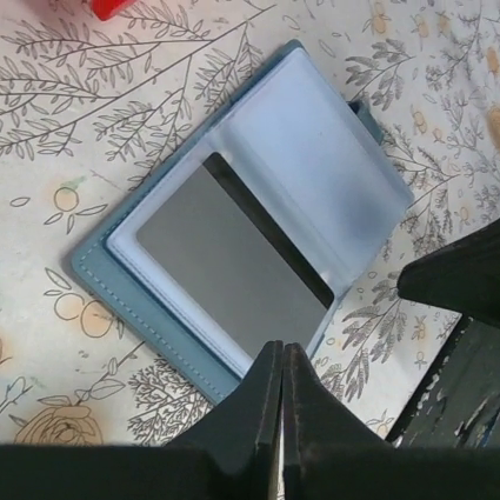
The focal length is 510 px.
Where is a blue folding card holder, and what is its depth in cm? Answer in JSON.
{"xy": [225, 259], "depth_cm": 19.8}
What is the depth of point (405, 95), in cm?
30.7
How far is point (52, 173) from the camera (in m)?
0.169
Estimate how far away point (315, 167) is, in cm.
23.0
